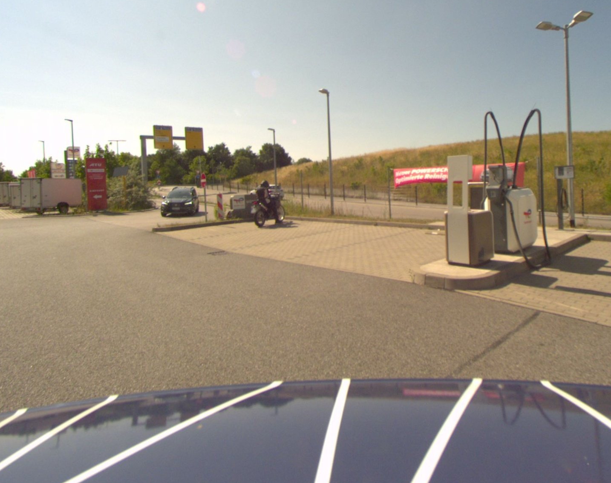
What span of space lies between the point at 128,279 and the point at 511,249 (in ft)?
23.0

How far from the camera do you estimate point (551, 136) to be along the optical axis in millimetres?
46659

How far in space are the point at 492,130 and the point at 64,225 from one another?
797 inches

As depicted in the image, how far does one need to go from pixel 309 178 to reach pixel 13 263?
43.6 m

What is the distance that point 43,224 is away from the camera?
21328 mm

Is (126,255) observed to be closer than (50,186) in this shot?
Yes

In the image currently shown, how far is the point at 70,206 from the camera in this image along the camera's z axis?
28.4m

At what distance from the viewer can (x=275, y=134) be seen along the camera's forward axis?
23.1 m

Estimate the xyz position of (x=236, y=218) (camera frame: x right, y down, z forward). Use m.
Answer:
(-2.75, -1.01, 16.59)

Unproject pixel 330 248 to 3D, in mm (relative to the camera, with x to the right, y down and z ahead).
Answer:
(729, 154, 10273)

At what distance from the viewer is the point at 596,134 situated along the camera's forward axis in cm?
4306

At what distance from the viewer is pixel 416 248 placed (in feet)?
30.6

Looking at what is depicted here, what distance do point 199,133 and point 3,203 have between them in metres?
22.9

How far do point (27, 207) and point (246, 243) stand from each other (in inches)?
851

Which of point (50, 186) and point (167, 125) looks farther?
point (167, 125)

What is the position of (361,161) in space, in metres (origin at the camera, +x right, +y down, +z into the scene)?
(7.56, -10.62, 49.81)

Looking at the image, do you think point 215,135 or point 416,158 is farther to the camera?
point 215,135

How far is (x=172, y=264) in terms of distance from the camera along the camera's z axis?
9379 mm

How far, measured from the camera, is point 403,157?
46.3 metres

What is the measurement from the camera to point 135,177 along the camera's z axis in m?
30.5

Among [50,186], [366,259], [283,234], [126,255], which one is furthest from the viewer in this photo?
[50,186]

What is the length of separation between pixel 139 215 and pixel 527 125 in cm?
2402

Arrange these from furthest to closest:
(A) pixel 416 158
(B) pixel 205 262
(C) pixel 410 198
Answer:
(A) pixel 416 158
(C) pixel 410 198
(B) pixel 205 262
